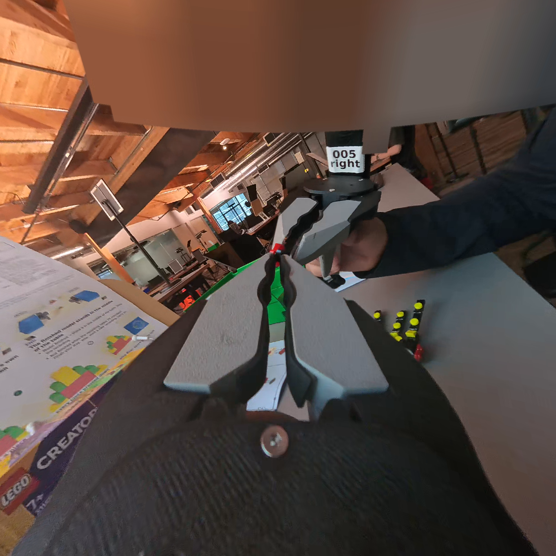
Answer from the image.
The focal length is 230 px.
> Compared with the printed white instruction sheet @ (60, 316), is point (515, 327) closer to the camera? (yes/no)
yes
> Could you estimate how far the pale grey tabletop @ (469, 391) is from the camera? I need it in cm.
approximately 18.5 cm
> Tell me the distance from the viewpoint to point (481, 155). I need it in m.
approximately 2.028 m
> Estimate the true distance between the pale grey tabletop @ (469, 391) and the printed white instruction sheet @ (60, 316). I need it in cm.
approximately 50.9 cm
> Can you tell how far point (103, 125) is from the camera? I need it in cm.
approximately 351.3 cm
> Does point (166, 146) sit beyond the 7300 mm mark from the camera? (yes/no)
no
